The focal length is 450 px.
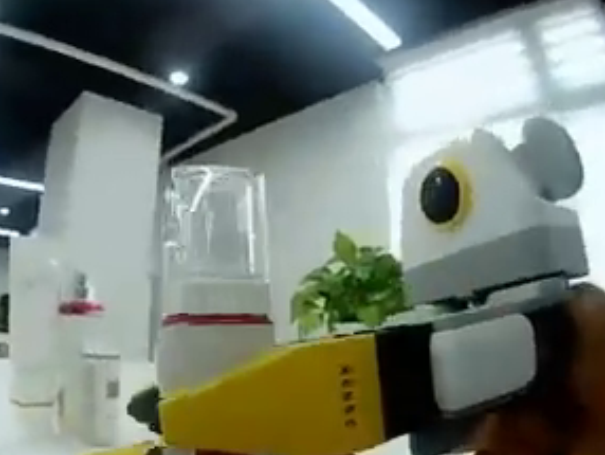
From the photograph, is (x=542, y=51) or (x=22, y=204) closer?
(x=542, y=51)

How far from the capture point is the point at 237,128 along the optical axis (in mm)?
3529

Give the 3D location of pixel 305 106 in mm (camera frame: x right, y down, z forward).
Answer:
(43, -890, 3253)

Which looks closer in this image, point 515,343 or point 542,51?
point 515,343

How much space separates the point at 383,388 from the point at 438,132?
2.679 m

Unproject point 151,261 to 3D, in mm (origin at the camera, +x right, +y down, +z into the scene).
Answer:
(-1024, 232, 2918)

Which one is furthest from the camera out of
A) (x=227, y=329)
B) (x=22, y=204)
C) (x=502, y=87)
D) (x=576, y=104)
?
(x=22, y=204)

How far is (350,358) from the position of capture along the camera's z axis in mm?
95

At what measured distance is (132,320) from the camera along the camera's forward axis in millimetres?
2722

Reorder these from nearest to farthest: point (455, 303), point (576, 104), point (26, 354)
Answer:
point (455, 303) → point (26, 354) → point (576, 104)

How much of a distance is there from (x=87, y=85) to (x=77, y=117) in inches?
11.90

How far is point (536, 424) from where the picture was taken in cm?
14.5

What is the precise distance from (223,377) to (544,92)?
8.768 feet

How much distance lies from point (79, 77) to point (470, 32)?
8.853 ft

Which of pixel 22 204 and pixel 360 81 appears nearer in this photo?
pixel 360 81

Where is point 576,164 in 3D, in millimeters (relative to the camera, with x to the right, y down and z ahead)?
(118, -26, 163)

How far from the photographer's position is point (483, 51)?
2.463 meters

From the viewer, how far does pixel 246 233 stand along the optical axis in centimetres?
9.9

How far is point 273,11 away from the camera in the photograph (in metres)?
2.391

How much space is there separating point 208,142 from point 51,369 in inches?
140.81

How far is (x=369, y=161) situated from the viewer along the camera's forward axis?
2.828m

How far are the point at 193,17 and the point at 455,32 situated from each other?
5.409 ft

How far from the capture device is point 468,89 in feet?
8.199
